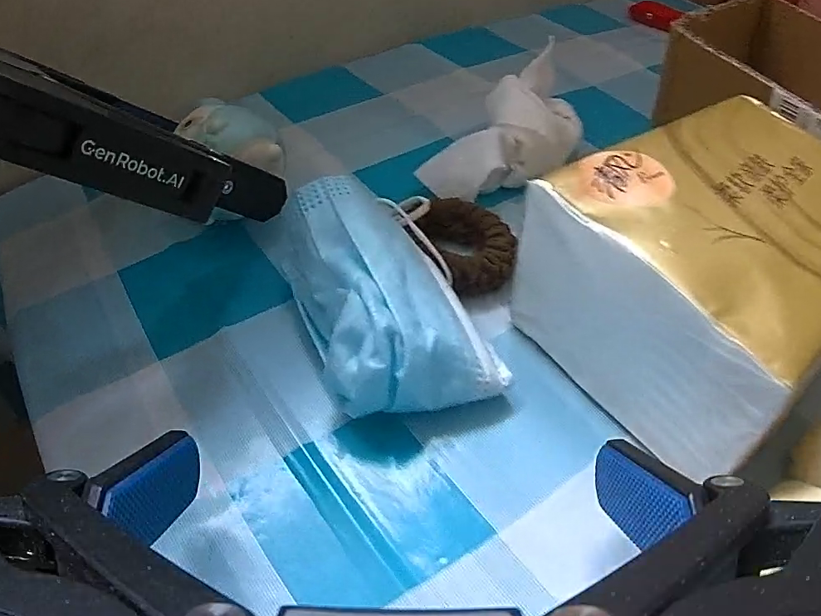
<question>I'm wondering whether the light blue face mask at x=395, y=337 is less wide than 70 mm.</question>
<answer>Yes</answer>
